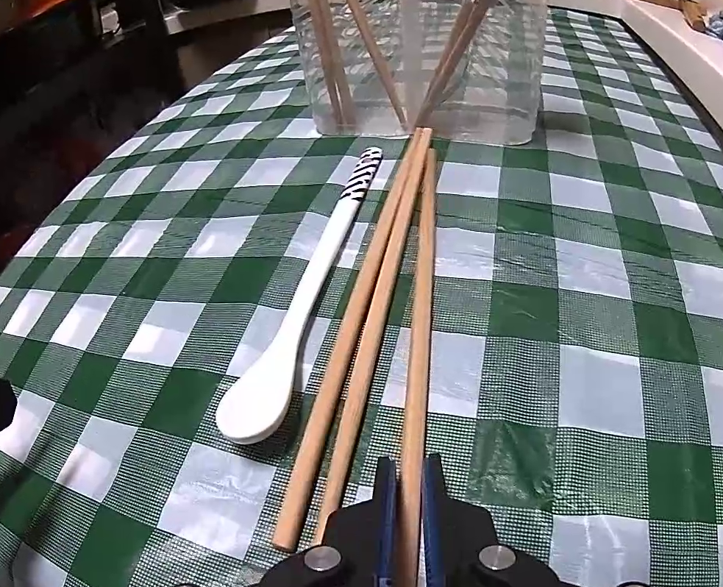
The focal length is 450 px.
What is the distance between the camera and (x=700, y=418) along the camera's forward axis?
119 mm

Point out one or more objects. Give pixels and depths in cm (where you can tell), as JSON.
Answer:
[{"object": "clear plastic container", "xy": [415, 14]}, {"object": "white spoon", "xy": [290, 352], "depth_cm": 15.5}, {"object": "green checked tablecloth", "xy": [629, 338], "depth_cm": 14.6}]

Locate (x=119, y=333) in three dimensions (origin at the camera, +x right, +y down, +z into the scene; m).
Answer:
(-0.112, 0.015, 0.187)

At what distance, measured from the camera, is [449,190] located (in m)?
0.223

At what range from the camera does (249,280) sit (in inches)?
7.62

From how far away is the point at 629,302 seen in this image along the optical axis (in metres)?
0.157

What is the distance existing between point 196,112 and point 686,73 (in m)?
0.444

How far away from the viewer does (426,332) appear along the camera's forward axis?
0.159 metres

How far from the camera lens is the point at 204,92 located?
0.410 meters

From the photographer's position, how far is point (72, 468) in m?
0.139

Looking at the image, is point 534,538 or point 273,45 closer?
point 534,538

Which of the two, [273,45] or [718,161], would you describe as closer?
[718,161]

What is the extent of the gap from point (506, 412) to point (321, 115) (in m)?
0.226

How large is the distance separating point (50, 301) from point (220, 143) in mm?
160

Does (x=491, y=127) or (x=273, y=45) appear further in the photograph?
(x=273, y=45)

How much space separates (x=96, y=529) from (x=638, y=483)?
0.588ft

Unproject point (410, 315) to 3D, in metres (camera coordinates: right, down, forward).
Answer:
(0.018, 0.008, 0.168)

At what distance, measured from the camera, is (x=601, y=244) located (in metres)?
0.182
